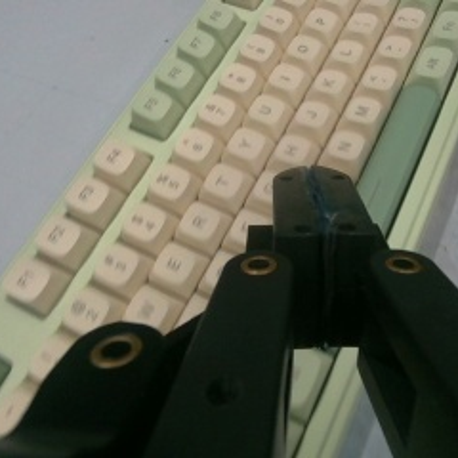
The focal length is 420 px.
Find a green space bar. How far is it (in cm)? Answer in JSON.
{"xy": [394, 159], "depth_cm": 16.1}
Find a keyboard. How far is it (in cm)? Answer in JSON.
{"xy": [292, 83], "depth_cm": 18.1}
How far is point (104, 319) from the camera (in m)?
0.145
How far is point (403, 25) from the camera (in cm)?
18.8
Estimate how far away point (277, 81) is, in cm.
18.1
